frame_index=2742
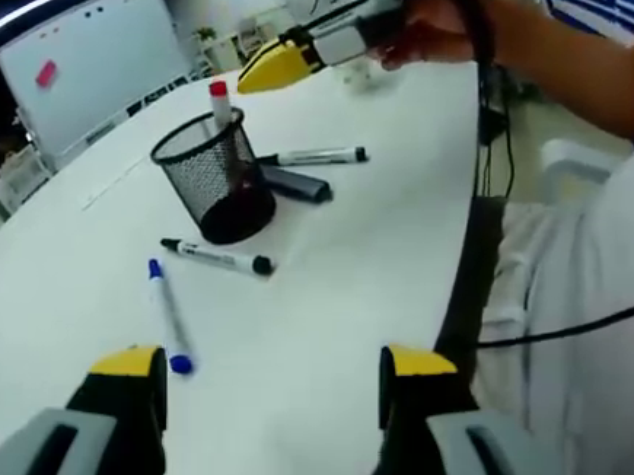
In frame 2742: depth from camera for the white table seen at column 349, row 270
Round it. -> 0.22 m
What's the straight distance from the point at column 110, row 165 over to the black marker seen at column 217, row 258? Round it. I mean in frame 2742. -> 0.55 m
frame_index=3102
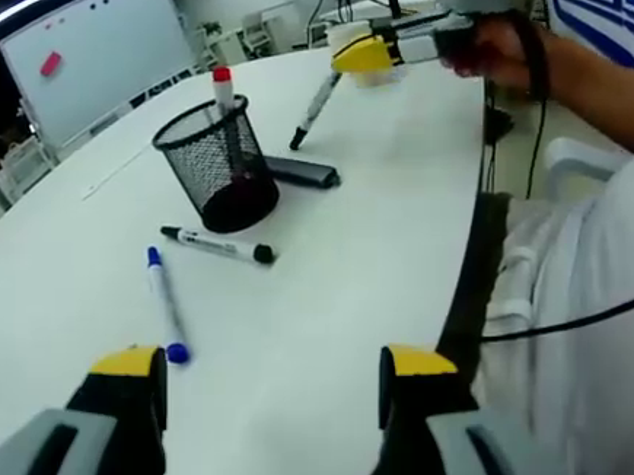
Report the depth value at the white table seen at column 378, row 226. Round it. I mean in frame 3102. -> 0.23 m
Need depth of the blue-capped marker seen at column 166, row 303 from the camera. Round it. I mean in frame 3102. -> 0.21 m
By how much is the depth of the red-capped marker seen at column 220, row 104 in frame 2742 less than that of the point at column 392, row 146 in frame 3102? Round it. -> 0.10 m
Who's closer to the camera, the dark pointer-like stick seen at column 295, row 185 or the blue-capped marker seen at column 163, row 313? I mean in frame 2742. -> the blue-capped marker
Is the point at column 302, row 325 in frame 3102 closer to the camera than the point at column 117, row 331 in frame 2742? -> yes
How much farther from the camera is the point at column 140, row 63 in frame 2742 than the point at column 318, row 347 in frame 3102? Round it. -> 0.93 m
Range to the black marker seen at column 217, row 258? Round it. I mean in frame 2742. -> 0.25 m
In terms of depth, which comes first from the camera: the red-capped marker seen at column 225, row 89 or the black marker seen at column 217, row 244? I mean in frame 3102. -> the red-capped marker
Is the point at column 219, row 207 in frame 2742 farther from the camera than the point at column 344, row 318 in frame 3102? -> yes
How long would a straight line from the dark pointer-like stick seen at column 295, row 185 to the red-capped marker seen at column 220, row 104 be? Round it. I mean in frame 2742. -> 0.11 m
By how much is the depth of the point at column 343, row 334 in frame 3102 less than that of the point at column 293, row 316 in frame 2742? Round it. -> 0.03 m
